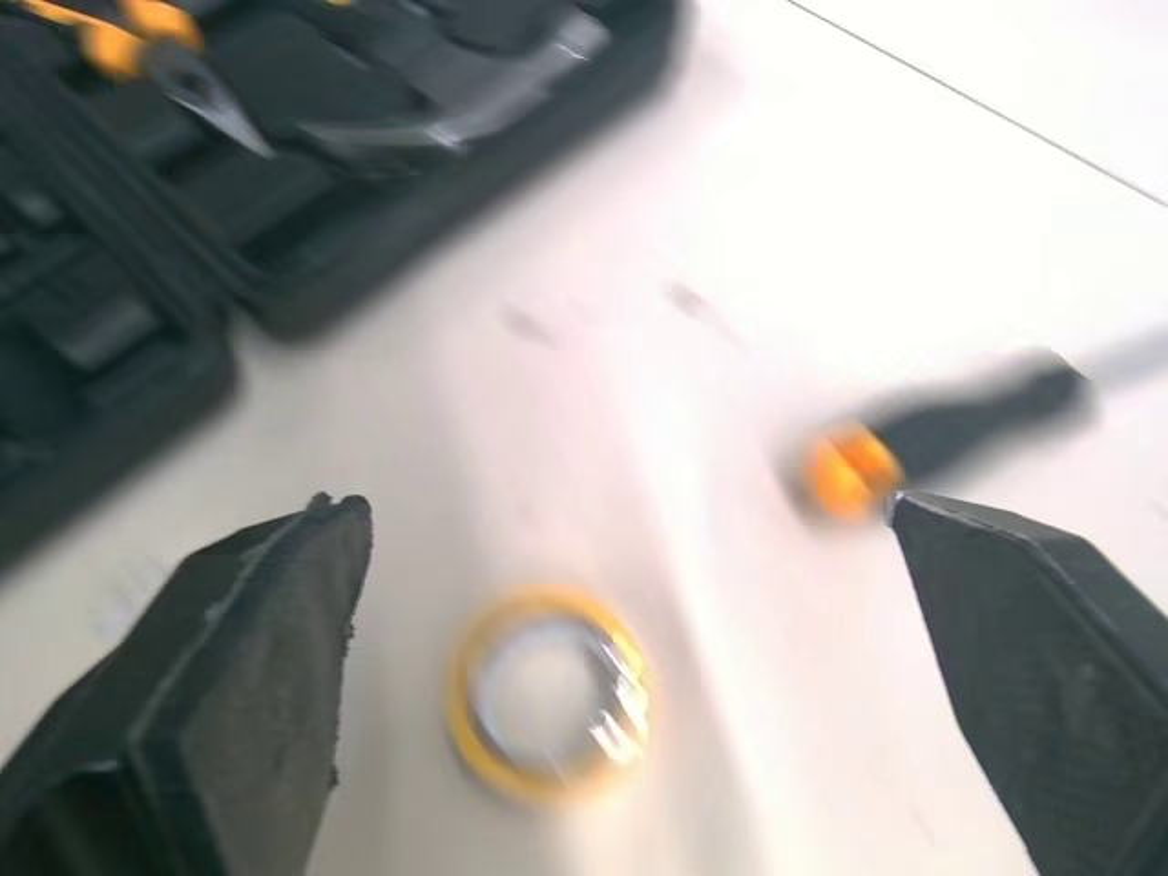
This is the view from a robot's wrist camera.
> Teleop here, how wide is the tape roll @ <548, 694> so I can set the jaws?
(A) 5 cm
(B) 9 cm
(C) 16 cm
(A) 5 cm
